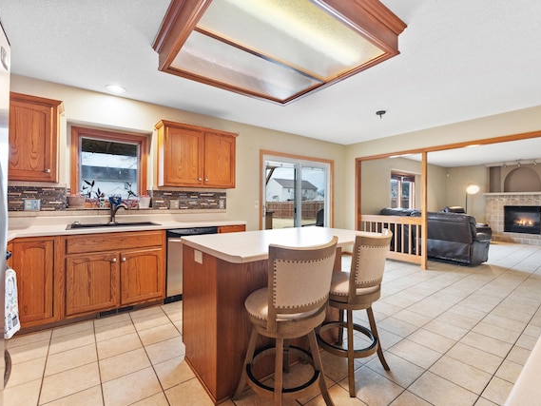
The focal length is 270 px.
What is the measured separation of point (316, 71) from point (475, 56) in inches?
54.8

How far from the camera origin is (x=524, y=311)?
279 cm

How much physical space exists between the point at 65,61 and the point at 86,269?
76.1 inches

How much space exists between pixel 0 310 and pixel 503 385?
8.73 ft

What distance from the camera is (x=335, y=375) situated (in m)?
1.80

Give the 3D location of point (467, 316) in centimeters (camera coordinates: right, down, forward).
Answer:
(204, 117, 269)

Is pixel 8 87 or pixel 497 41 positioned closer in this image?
pixel 8 87

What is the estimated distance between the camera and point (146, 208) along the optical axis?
346 centimetres

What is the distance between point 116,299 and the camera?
8.96 feet

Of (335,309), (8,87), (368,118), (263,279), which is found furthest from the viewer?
(368,118)

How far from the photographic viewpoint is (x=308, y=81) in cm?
248

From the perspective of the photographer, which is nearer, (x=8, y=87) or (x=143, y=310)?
(x=8, y=87)

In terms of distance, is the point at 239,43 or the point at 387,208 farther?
the point at 387,208

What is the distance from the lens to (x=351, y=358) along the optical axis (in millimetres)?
1644

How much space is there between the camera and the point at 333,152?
5582 millimetres

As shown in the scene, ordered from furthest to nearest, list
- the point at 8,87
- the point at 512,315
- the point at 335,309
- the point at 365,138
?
the point at 365,138
the point at 512,315
the point at 335,309
the point at 8,87

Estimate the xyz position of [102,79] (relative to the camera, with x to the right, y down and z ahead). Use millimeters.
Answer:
(-1741, -1281, 2811)

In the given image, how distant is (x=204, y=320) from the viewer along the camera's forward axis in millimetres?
1678

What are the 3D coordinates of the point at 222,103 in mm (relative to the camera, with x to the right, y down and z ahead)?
(-618, -1283, 3441)

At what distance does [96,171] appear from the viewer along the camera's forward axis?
11.0ft

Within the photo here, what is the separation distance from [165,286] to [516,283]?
478cm

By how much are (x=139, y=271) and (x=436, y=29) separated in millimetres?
3415

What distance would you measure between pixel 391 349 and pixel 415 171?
6103 millimetres
